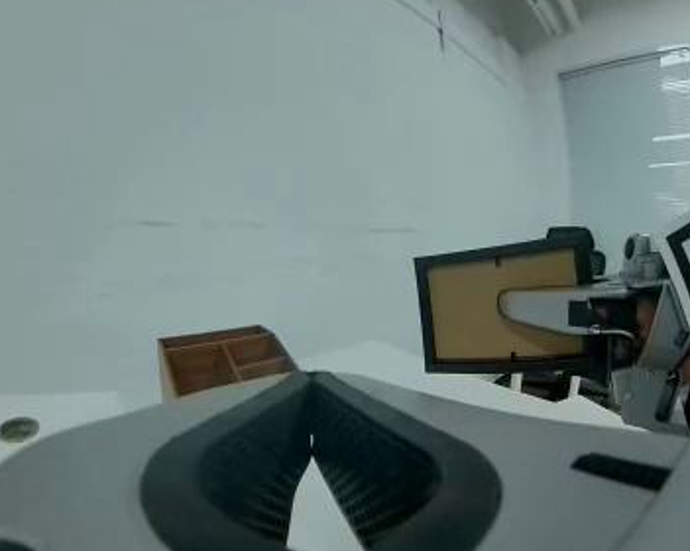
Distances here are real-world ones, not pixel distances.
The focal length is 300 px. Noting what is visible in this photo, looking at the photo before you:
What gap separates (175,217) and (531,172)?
2572 millimetres

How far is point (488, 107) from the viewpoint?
1626 millimetres

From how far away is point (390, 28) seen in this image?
102.7 cm

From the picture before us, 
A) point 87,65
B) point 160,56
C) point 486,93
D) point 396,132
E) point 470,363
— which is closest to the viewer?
point 470,363

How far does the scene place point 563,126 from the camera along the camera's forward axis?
2.04 m

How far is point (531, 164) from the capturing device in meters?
2.18

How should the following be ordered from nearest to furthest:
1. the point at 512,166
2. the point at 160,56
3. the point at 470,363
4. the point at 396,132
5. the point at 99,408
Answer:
the point at 470,363
the point at 99,408
the point at 160,56
the point at 396,132
the point at 512,166

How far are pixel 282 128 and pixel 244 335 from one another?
23.36 inches

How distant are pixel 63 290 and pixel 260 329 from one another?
1.515ft

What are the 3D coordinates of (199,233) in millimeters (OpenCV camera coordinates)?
(-360, -99, 674)

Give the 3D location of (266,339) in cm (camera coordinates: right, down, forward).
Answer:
(-13.9, 11.7, 52.2)

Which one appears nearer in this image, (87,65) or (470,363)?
(470,363)

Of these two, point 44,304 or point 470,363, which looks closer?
point 470,363

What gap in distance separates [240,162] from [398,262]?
69.8 centimetres

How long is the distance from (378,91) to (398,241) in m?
0.59

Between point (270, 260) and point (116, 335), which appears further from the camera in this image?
point (270, 260)

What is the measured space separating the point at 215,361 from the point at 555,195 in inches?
107.38

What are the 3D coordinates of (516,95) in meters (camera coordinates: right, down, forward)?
(1.425, -1.381, 1.979)

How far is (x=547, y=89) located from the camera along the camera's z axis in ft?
6.70

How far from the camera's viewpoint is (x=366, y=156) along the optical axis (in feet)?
3.26

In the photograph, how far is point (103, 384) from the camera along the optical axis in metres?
0.57

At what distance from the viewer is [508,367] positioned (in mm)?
251

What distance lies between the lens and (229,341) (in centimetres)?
47.6
